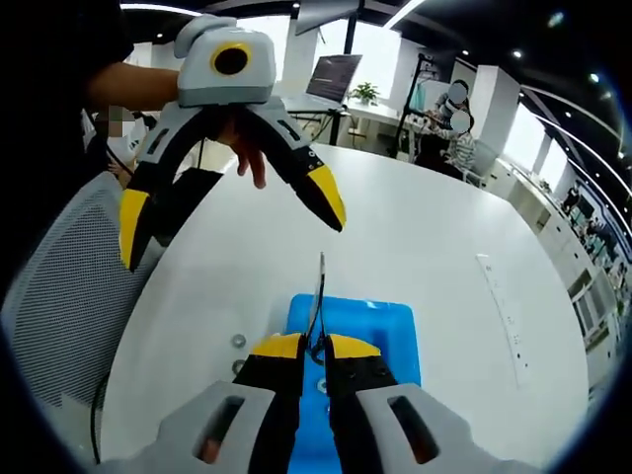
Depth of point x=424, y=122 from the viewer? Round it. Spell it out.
Sixty-four inches.

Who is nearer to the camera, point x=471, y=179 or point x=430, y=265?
Point x=430, y=265.

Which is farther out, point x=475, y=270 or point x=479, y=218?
Point x=479, y=218.

